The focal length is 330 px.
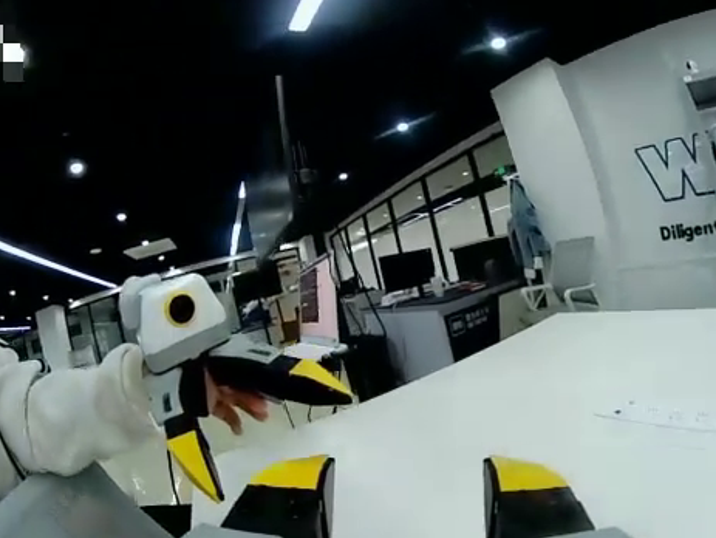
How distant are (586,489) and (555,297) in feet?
7.533

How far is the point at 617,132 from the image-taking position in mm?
1696

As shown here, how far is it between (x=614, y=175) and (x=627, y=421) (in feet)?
7.639

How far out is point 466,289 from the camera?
2.518 meters

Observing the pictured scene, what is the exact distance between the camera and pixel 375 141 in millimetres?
3784

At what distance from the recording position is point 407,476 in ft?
1.174

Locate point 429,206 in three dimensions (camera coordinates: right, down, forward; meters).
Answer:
(0.992, -0.904, 4.524)

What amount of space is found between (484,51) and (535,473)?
3.191m

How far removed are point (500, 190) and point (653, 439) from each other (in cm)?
368.6

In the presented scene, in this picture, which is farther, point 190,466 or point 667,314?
point 667,314

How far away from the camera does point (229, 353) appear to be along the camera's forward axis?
0.237 m

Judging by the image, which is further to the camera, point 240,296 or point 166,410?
point 240,296

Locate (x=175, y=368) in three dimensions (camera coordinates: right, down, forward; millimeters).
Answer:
(-144, 72, 217)

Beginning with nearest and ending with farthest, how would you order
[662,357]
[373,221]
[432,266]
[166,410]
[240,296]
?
[166,410]
[662,357]
[432,266]
[240,296]
[373,221]

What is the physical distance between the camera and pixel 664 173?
1474mm

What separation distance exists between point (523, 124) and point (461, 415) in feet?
8.366

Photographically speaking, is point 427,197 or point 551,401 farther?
point 427,197

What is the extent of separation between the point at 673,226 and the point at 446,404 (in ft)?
7.576

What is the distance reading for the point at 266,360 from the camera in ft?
0.737

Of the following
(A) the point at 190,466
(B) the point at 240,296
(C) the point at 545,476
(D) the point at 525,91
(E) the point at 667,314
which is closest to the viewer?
(C) the point at 545,476

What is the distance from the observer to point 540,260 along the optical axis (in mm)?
2227

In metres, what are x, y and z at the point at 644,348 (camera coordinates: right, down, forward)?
(0.587, 0.150, 0.469)

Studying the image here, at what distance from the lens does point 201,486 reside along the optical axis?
0.122 meters
